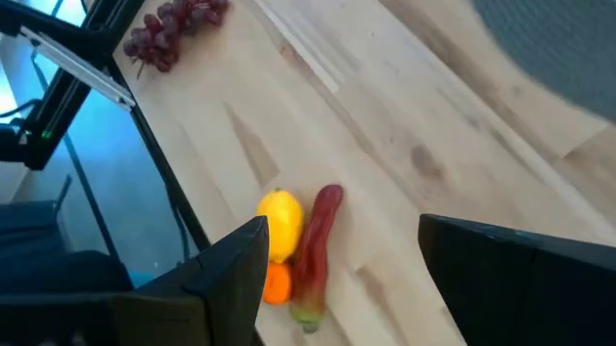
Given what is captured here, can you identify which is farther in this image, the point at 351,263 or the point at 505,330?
the point at 351,263

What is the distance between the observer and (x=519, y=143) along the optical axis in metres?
0.233

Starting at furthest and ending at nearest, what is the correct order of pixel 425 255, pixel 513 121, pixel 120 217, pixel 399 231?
pixel 120 217 → pixel 399 231 → pixel 513 121 → pixel 425 255

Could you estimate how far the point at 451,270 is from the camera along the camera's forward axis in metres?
0.085

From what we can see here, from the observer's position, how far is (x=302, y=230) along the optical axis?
29.8cm

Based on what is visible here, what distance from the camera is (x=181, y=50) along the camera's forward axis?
1.392ft

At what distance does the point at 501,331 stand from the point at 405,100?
0.235 meters

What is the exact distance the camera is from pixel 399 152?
277 mm

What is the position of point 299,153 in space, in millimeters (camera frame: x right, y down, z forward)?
(-8, -20, 327)

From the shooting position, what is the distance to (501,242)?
0.073 m

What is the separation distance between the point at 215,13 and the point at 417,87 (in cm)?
26.0

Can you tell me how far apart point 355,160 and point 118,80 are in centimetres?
41.5

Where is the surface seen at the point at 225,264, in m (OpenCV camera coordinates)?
(-0.018, 0.020, 0.069)

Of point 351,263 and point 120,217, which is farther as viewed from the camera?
point 120,217

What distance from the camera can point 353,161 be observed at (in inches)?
11.72

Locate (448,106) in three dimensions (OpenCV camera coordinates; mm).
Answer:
(116, -55, 259)

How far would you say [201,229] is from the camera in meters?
0.394

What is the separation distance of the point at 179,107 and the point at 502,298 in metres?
0.431

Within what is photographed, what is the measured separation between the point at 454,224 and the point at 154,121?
450 mm

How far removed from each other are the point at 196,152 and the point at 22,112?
426mm

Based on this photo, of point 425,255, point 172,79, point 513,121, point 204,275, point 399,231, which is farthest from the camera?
point 172,79

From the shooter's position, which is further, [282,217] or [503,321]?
[282,217]

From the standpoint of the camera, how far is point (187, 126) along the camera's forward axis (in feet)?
1.359
